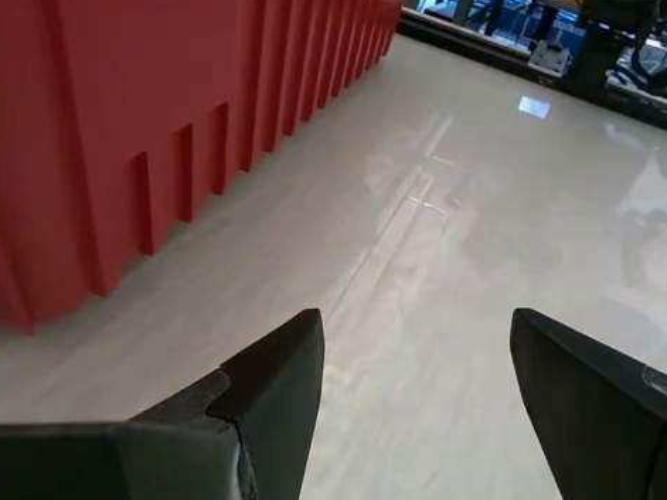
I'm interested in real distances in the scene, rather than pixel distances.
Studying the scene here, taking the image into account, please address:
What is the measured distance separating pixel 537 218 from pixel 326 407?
0.24 m

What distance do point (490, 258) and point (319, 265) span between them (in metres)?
0.12

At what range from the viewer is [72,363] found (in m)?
0.21

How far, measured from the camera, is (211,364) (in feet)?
0.71

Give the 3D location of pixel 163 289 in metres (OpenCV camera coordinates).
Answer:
(-0.087, 0.021, 0.245)

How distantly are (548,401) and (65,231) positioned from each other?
0.18m

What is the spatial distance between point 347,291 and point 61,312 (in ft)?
0.45

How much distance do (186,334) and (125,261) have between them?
49mm

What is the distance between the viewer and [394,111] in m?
0.47

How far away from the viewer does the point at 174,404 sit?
65mm

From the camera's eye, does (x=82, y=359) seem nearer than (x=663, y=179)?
Yes

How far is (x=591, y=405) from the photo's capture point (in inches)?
2.72

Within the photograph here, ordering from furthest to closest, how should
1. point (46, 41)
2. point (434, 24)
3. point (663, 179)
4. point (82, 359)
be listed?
point (434, 24) > point (663, 179) > point (82, 359) > point (46, 41)

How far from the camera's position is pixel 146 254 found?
251 millimetres

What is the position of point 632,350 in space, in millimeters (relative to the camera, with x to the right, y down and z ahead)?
(185, 62, 265)

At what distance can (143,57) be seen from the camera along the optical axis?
18.3 centimetres

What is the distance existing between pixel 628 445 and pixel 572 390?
0.01m

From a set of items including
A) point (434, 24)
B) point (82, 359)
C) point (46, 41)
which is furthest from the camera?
point (434, 24)

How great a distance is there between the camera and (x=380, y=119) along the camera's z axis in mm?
442

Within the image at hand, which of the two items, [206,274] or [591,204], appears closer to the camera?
[206,274]

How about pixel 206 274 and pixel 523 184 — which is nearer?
pixel 206 274

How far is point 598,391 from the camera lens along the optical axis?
0.07 metres

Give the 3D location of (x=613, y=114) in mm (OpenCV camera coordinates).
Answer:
(383, -186, 591)
